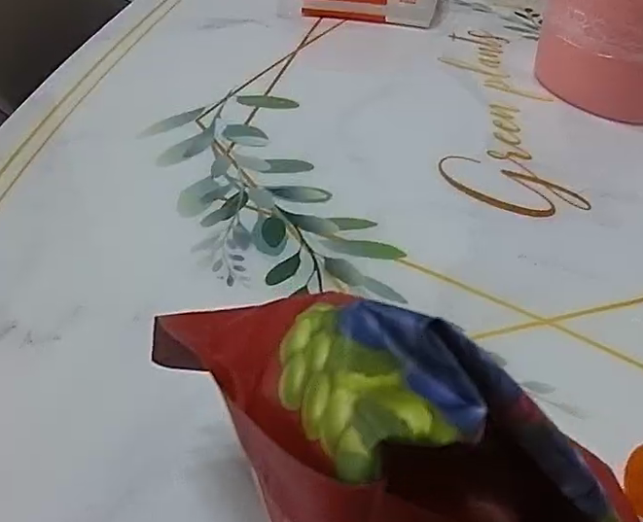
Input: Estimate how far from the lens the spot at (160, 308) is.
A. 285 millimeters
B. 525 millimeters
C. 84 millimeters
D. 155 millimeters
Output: A.
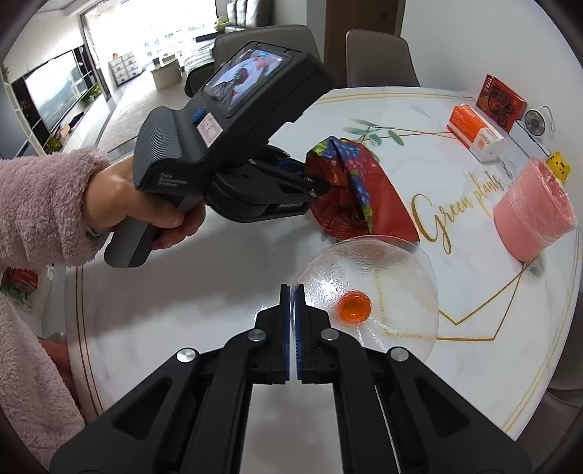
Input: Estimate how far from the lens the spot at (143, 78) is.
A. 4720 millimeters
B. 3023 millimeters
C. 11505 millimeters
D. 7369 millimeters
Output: B.
